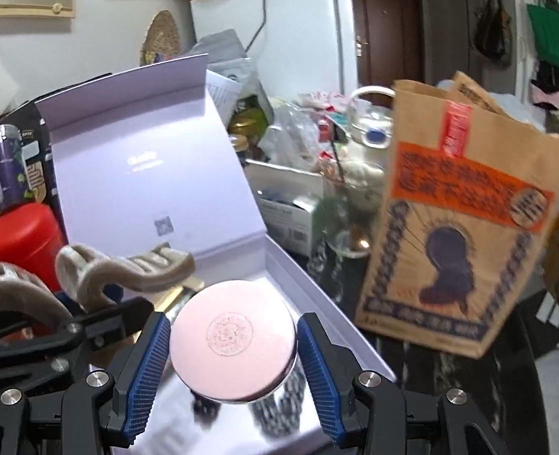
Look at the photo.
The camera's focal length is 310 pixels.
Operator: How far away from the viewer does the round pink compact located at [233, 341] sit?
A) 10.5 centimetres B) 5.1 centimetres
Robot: A
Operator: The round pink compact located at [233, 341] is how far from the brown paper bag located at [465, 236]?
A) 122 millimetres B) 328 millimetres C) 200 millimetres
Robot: C
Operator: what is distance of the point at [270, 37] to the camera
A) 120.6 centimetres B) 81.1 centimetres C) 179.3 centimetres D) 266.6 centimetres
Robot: B
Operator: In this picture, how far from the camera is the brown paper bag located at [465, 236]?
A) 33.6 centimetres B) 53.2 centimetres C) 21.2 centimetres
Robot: C
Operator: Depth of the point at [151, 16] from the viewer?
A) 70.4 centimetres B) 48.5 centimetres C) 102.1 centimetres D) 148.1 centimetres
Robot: A
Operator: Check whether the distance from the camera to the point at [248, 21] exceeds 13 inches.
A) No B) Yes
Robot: B
